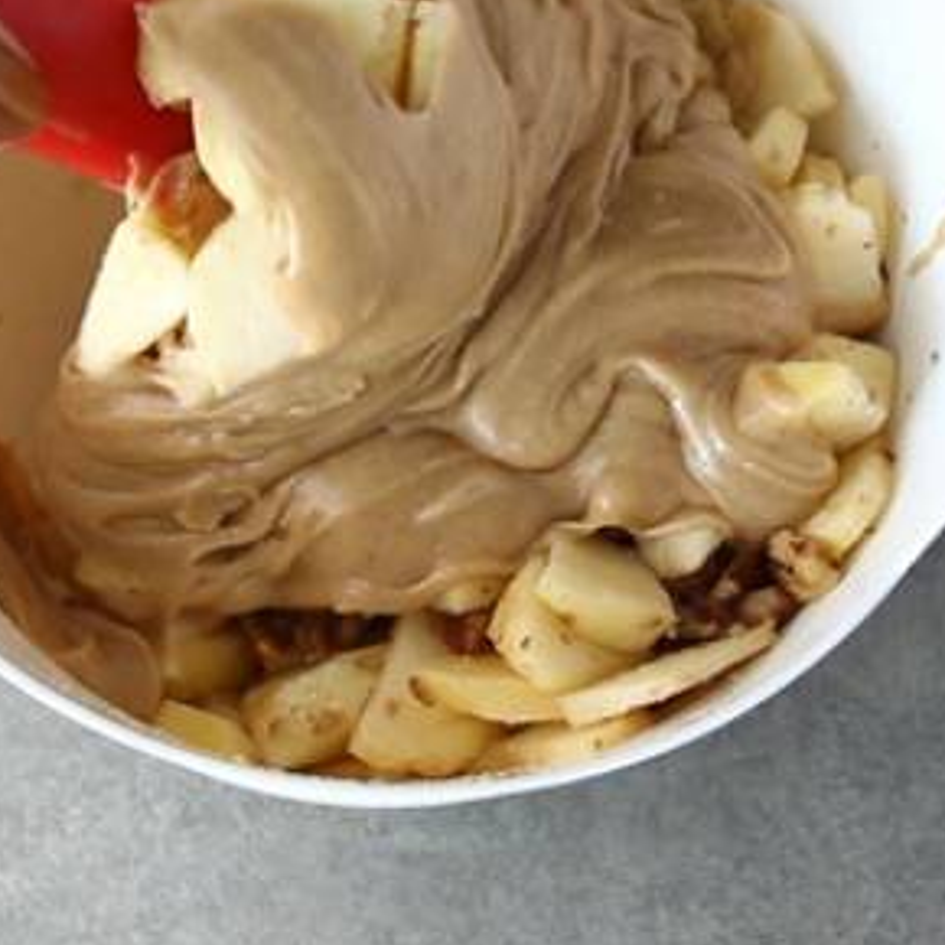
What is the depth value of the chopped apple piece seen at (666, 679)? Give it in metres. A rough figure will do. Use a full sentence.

In camera coordinates, the chopped apple piece seen at (666, 679) has a depth of 0.56 metres.

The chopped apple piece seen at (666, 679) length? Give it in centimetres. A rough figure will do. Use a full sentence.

Measured along its longest side, the chopped apple piece seen at (666, 679) is about 4 centimetres.

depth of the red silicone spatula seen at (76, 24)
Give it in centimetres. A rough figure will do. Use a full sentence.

The z-distance from the camera to the red silicone spatula seen at (76, 24) is 52 centimetres.

